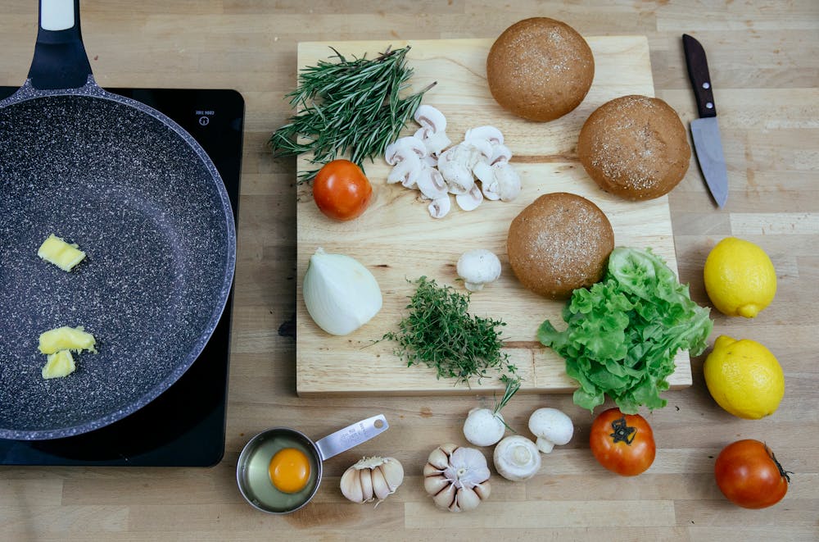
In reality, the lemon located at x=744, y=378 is 2.9 inches wide.
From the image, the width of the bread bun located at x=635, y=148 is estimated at 4.4 inches.
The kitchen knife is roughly 1.0 inches across.
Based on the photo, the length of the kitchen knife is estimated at 7.5 inches.
